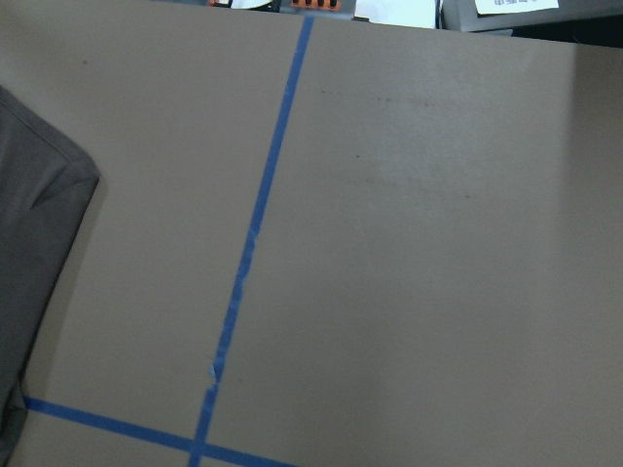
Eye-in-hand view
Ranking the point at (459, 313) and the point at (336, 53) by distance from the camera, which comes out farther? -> the point at (336, 53)
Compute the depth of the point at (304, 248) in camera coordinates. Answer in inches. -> about 15.2 in
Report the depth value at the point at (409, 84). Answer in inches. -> about 16.2 in
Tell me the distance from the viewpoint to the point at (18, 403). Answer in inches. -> about 14.9 in
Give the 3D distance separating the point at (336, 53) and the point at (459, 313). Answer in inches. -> about 10.3 in
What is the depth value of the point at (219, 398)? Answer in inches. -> about 14.4 in
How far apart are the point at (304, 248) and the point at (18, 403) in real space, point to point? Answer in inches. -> about 10.8 in
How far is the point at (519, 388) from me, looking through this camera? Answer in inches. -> about 13.5 in
